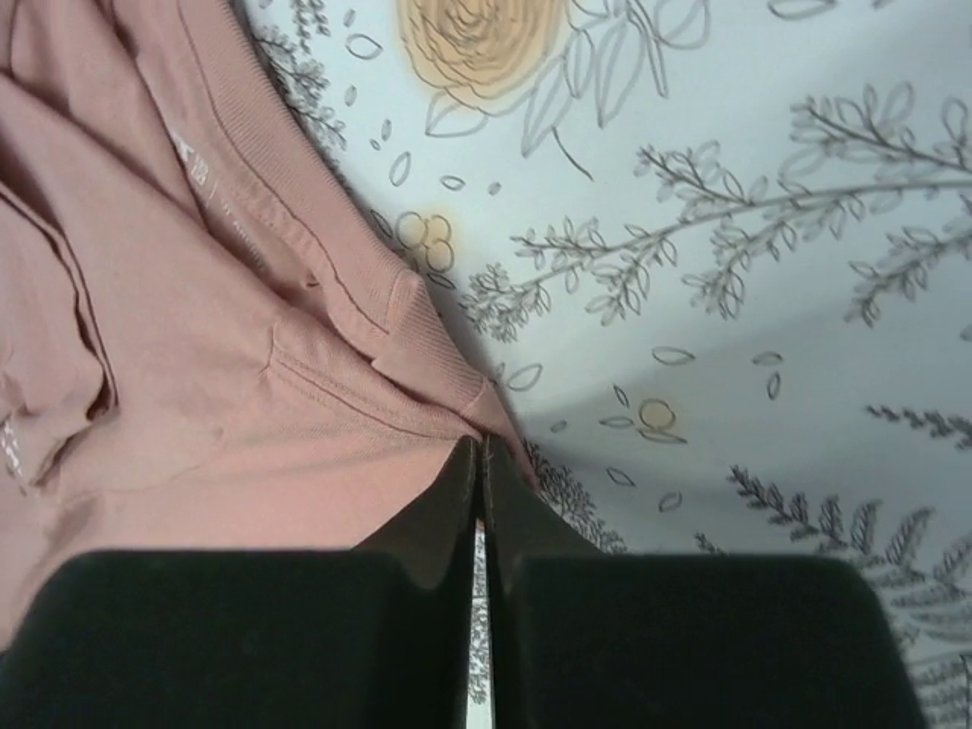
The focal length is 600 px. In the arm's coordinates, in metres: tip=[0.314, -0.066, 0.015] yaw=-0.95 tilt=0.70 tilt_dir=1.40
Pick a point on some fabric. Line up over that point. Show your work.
Fabric: pixel (231, 372)
Going straight down, the gripper lands at: (489, 440)
Gap right in the picture ≈ -0.096 m
Gap up in the picture ≈ 0.000 m
Picture right, in the arm's axes = (cos(yaw), sin(yaw)) = (cos(-0.95), sin(-0.95)) = (0.582, -0.813)
Picture up, in the arm's axes = (-sin(yaw), cos(yaw)) = (0.813, 0.582)
Move = gap right × picture right + gap up × picture up = -0.096 × (0.582, -0.813) + 0.000 × (0.813, 0.582) = (-0.056, 0.078) m
Goal = tip + move = (0.314, -0.066) + (-0.056, 0.078) = (0.258, 0.012) m
Length of the move = √((-0.056)² + 0.078²) = 0.096 m
Lined up already (within 0.02 m)? 0.096 ≥ 0.02, so no
